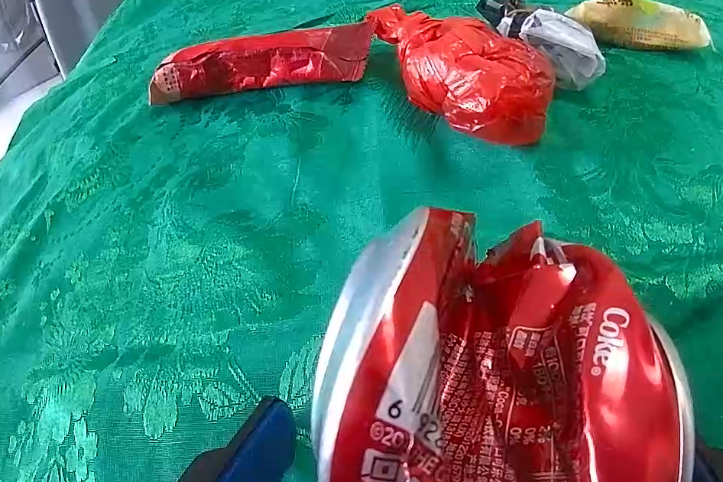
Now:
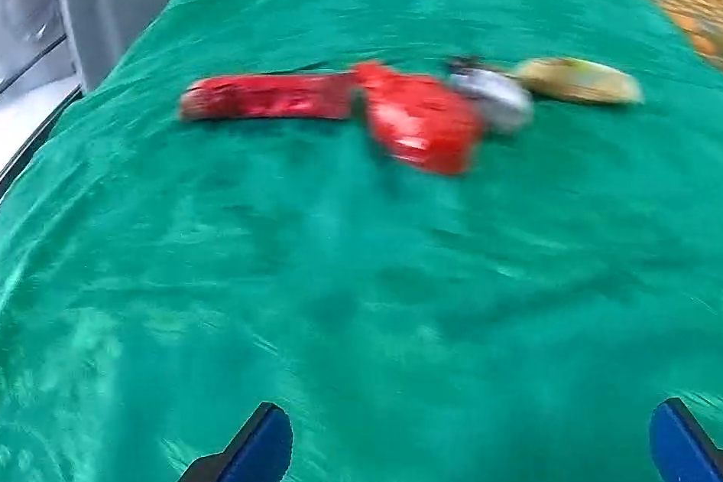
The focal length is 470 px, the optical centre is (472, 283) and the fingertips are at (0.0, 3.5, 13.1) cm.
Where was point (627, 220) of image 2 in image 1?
out of view
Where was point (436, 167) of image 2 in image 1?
[502, 137]
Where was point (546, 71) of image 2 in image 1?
[604, 12]
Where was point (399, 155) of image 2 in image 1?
[450, 124]
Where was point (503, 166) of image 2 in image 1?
[584, 132]
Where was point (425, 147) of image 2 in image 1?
[486, 109]
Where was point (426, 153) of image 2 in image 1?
[488, 118]
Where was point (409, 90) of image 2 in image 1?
[451, 37]
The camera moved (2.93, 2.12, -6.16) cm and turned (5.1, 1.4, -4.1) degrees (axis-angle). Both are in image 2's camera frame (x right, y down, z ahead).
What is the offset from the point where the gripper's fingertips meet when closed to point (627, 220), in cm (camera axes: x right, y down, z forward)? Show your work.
In image 1: out of view, so can't triangulate
Estimated depth ~ 23.6 cm
Right of the camera ~ 8.1 cm
Down from the camera ~ -3.3 cm
Offset = (right, down, depth) - fingertips = (8.1, -3.3, 23.6) - (0.0, 3.5, 13.1) = (8.1, -6.8, 10.5) cm
Would the fingertips close on that exact spot? no
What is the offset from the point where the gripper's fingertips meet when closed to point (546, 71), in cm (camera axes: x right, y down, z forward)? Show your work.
In image 1: (604, 12)
Lens distortion: too large to triangulate
Estimated depth ~ 30.9 cm
Right of the camera ~ 5.3 cm
Down from the camera ~ -15.2 cm
Offset = (right, down, depth) - fingertips = (5.3, -15.2, 30.9) - (0.0, 3.5, 13.1) = (5.3, -18.7, 17.8) cm
Would the fingertips close on that exact spot? no
